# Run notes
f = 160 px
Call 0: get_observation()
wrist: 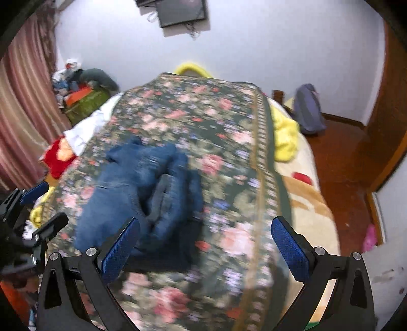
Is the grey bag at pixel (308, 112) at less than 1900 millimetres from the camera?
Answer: Yes.
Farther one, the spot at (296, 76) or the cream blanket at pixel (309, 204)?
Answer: The spot at (296, 76).
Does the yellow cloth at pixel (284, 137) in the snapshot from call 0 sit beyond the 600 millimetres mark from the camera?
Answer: No.
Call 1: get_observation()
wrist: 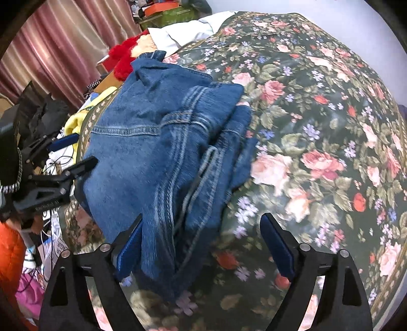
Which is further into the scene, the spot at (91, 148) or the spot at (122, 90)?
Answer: The spot at (122, 90).
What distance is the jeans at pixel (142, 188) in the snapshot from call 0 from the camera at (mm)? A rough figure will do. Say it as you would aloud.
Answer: One hundred ninety-five millimetres.
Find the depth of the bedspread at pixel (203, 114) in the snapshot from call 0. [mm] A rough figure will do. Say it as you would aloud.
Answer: Four hundred forty-nine millimetres.
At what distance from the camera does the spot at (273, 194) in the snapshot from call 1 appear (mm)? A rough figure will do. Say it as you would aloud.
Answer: One hundred sixty-two millimetres.
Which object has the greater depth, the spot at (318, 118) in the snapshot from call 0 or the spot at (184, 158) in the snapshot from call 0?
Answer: The spot at (318, 118) in the snapshot from call 0.
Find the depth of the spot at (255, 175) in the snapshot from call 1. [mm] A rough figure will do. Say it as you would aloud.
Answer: One hundred eighty-one millimetres.
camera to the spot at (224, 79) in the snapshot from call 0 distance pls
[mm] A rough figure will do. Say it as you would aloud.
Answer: One thousand two hundred seventy-two millimetres.
